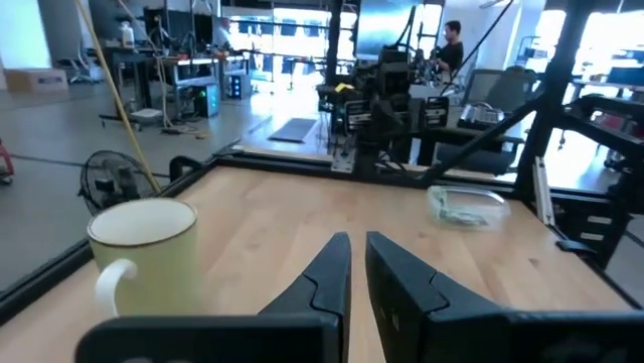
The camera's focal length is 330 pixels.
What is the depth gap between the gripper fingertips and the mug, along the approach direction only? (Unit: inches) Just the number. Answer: 7.9
